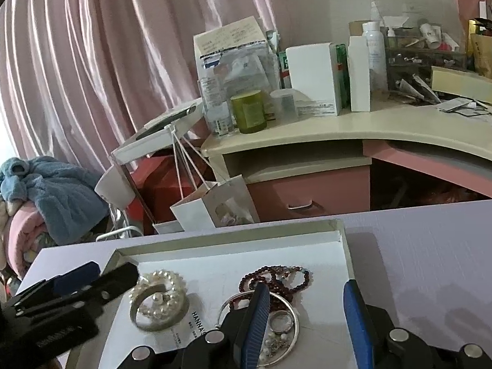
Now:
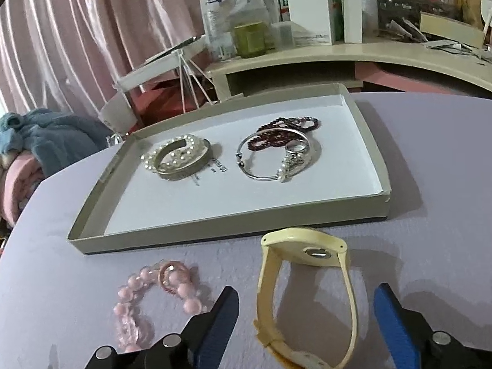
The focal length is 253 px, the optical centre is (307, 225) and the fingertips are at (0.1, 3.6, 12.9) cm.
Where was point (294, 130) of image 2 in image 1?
[279, 296]
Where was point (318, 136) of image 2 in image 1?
[307, 299]
